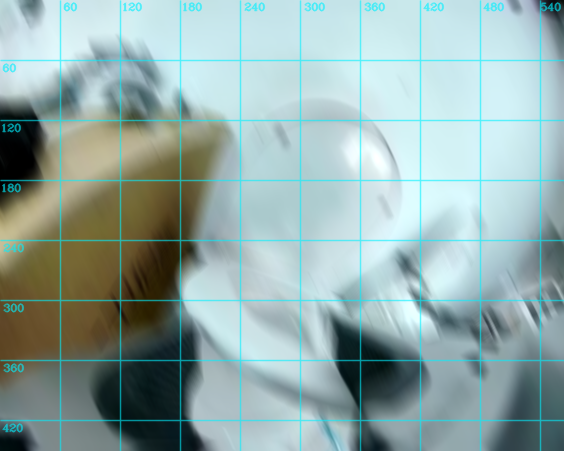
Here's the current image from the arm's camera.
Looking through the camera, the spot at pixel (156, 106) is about 253mm away.
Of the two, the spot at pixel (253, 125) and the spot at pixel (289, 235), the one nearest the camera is the spot at pixel (289, 235).
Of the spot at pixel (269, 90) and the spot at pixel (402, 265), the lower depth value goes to the spot at pixel (269, 90).
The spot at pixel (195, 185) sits 406mm from the camera.
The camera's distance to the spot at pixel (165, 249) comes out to 348mm.
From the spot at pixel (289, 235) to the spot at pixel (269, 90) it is 407mm.
